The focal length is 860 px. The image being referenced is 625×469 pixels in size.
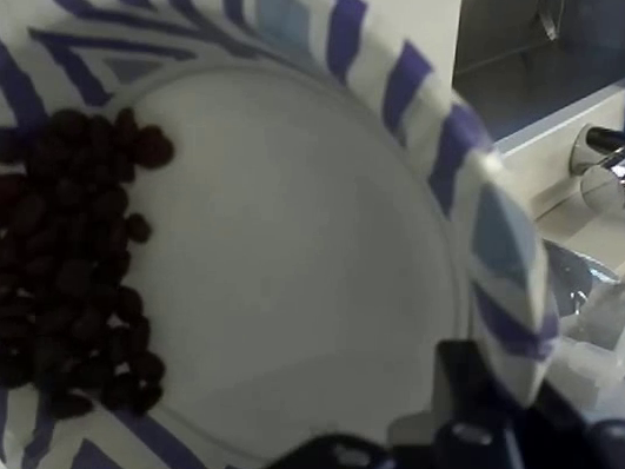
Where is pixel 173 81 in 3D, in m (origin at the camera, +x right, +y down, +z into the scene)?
(-0.030, -0.033, 0.190)

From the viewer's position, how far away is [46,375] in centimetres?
20.4

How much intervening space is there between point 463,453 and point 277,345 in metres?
0.09

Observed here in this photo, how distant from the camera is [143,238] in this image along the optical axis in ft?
0.68

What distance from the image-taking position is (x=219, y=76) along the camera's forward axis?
185mm

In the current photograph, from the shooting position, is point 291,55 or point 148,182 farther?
point 148,182

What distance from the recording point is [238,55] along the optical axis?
177 millimetres

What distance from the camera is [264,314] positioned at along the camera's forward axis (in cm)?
20.0

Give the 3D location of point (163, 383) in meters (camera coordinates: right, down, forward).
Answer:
(-0.037, 0.037, 0.214)

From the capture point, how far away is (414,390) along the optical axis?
0.18 meters

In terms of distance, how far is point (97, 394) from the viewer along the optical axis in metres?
0.21

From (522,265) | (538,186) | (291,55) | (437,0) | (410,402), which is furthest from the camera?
(538,186)

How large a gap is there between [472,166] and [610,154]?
71.5 centimetres

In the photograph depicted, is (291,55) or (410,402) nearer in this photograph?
(291,55)

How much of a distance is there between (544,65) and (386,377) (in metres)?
0.95

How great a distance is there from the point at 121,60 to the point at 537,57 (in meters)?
0.97

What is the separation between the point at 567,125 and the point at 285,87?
70.3 cm

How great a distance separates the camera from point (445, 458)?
121mm

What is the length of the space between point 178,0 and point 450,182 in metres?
0.05

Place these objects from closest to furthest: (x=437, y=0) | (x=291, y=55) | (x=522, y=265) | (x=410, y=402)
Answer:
(x=522, y=265) < (x=291, y=55) < (x=410, y=402) < (x=437, y=0)

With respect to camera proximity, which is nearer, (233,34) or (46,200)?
(233,34)

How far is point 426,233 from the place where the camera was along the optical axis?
0.17 metres

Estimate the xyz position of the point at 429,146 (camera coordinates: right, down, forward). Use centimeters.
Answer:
(1.8, -1.4, 13.7)
